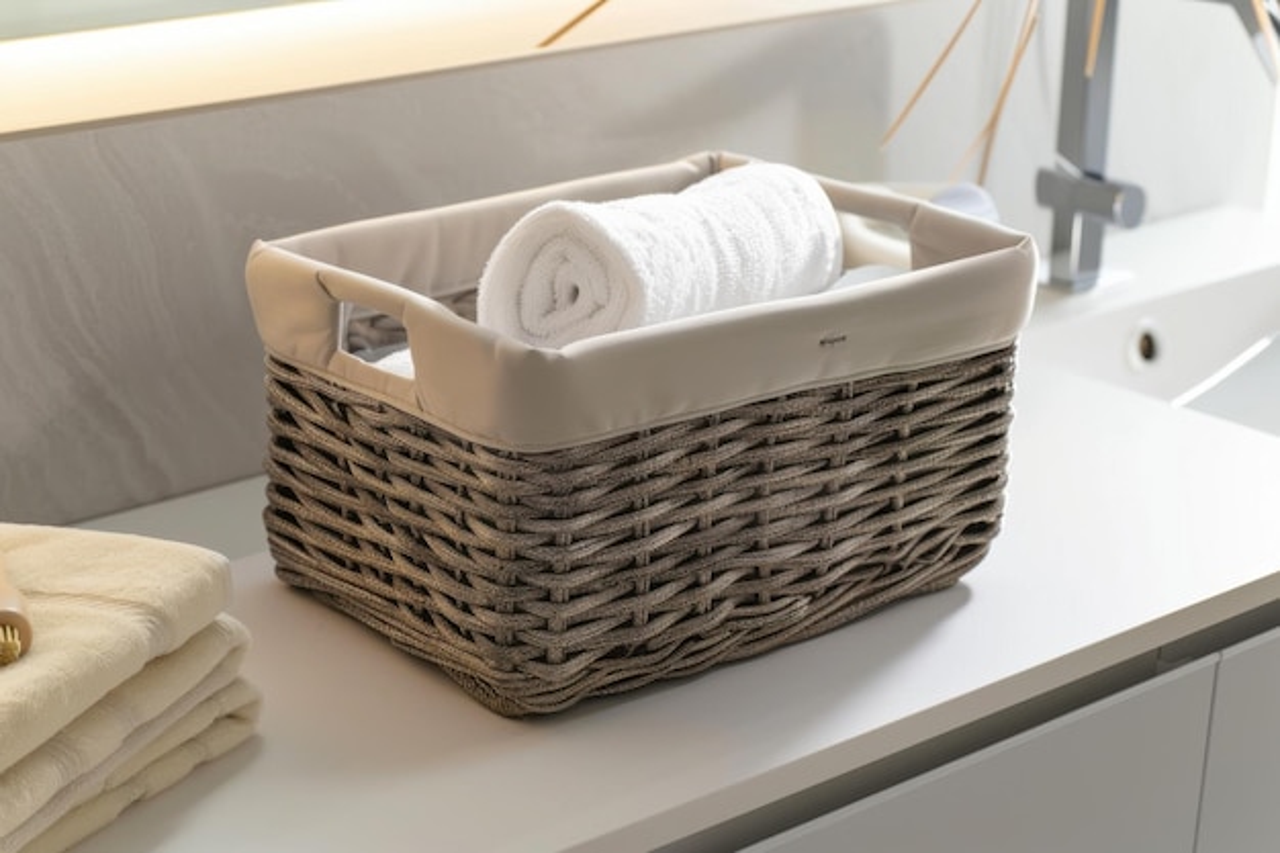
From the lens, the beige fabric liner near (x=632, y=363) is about 123 centimeters away.
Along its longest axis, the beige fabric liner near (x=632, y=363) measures 37 centimeters.
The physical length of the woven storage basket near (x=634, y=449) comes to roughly 35 centimeters.
